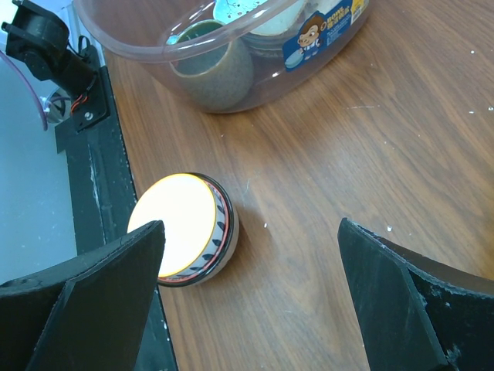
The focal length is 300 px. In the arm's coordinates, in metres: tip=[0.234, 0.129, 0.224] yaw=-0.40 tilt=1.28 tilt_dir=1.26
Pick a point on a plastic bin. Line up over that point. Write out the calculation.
Plastic bin: at (228, 56)
Going straight down, the gripper lands at: (310, 275)
Gap right in the picture: about -0.053 m
Gap up in the picture: about 0.216 m
Picture right, in the arm's axes = (cos(yaw), sin(yaw)) = (cos(-0.40), sin(-0.40)) = (0.921, -0.389)
Picture up, in the arm's axes = (-sin(yaw), cos(yaw)) = (0.389, 0.921)
Move = gap right * picture right + gap up * picture up = -0.053 * (0.921, -0.389) + 0.216 * (0.389, 0.921) = (0.035, 0.220) m
New position = tip + move = (0.234, 0.129) + (0.035, 0.220) = (0.269, 0.349) m
Distance to move = sqrt(0.035^2 + 0.220^2) = 0.223 m
Lined up before the move (within 0.02 m)? 0.223 >= 0.02, so no
